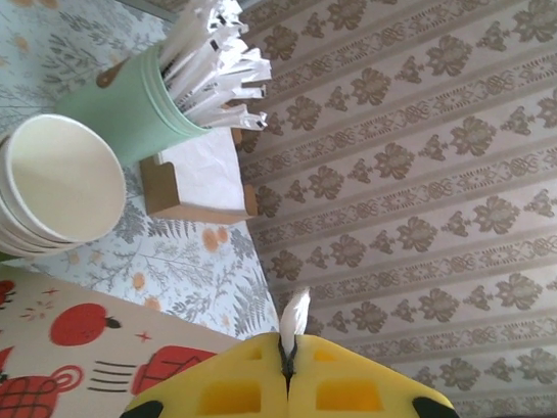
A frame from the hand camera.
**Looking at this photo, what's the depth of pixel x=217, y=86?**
36.7 centimetres

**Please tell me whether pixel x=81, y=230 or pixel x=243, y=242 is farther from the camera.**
pixel x=243, y=242

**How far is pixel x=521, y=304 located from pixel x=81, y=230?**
71.6 centimetres

